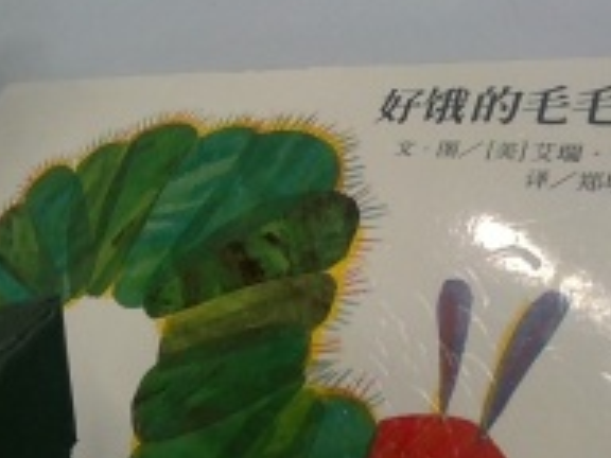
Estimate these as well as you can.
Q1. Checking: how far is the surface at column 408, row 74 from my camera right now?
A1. roughly 132 mm

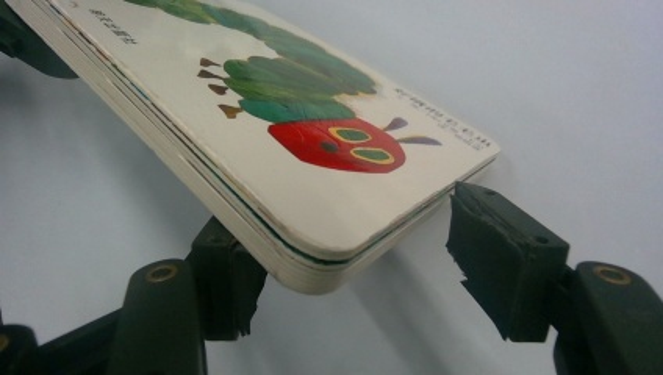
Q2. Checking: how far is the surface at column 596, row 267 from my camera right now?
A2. roughly 65 mm

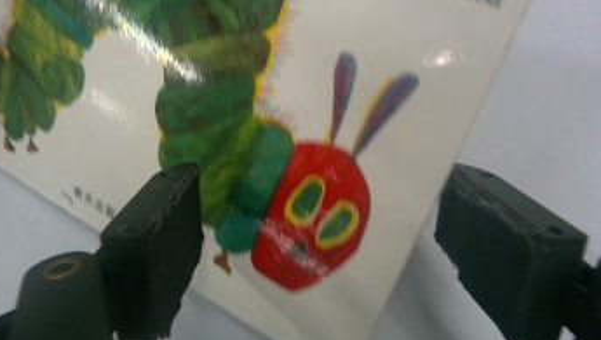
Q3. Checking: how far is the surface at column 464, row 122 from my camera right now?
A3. roughly 83 mm

